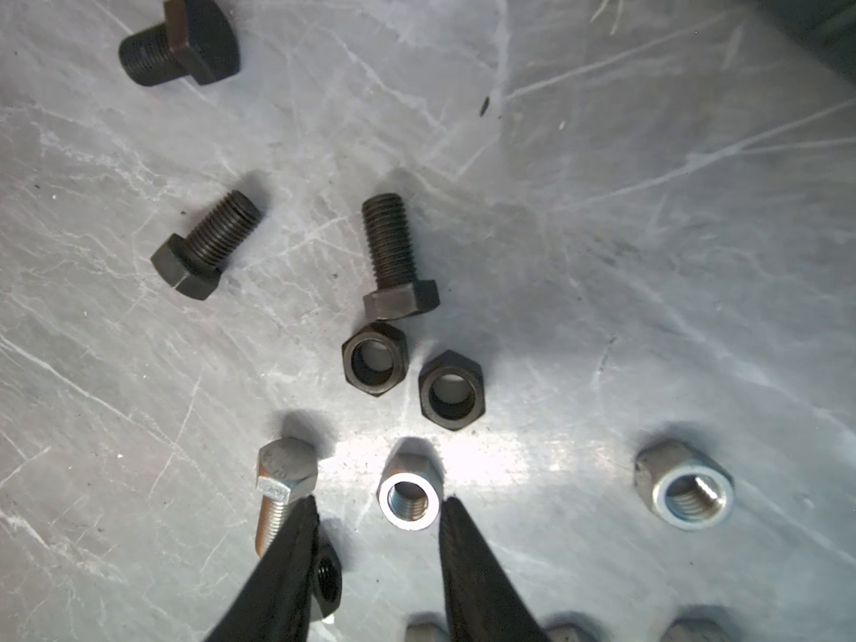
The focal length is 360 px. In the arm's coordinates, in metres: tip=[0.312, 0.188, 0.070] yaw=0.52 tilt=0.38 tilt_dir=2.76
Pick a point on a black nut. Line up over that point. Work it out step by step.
Black nut: at (369, 380)
Where the gripper would land: (407, 418)
Offset right in the picture ≈ -0.014 m
Offset up in the picture ≈ 0.018 m
Picture right, in the arm's axes = (cos(yaw), sin(yaw)) = (cos(0.52), sin(0.52)) = (0.868, 0.497)
Picture up, in the arm's axes = (-sin(yaw), cos(yaw)) = (-0.497, 0.868)
Move = offset right · picture right + offset up · picture up = -0.014 · (0.868, 0.497) + 0.018 · (-0.497, 0.868) = (-0.021, 0.009) m
Goal = tip + move = (0.312, 0.188) + (-0.021, 0.009) = (0.291, 0.197) m
Length of the move = √((-0.021)² + 0.009²) = 0.023 m
Lined up before the move (within 0.02 m)? 0.023 ≥ 0.02, so no
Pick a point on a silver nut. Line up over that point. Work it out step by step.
Silver nut: at (683, 484)
Where the gripper would land: (407, 418)
Offset right in the picture ≈ 0.097 m
Offset up in the picture ≈ -0.011 m
Picture right, in the arm's axes = (cos(yaw), sin(yaw)) = (cos(0.52), sin(0.52)) = (0.868, 0.497)
Picture up, in the arm's axes = (-sin(yaw), cos(yaw)) = (-0.497, 0.868)
Move = offset right · picture right + offset up · picture up = 0.097 · (0.868, 0.497) + (-0.011) · (-0.497, 0.868) = (0.090, 0.039) m
Goal = tip + move = (0.312, 0.188) + (0.090, 0.039) = (0.402, 0.227) m
Length of the move = √(0.090² + 0.039²) = 0.098 m
Lined up before the move (within 0.02 m)? 0.098 ≥ 0.02, so no
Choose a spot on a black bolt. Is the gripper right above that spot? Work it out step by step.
Black bolt: at (405, 297)
Where the gripper would land: (407, 418)
Offset right in the picture ≈ 0.002 m
Offset up in the picture ≈ 0.050 m
Picture right, in the arm's axes = (cos(yaw), sin(yaw)) = (cos(0.52), sin(0.52)) = (0.868, 0.497)
Picture up, in the arm's axes = (-sin(yaw), cos(yaw)) = (-0.497, 0.868)
Move = offset right · picture right + offset up · picture up = 0.002 · (0.868, 0.497) + 0.050 · (-0.497, 0.868) = (-0.023, 0.044) m
Goal = tip + move = (0.312, 0.188) + (-0.023, 0.044) = (0.289, 0.232) m
Length of the move = √((-0.023)² + 0.044²) = 0.050 m
Lined up (within 0.02 m)? 0.050 ≥ 0.02, so no
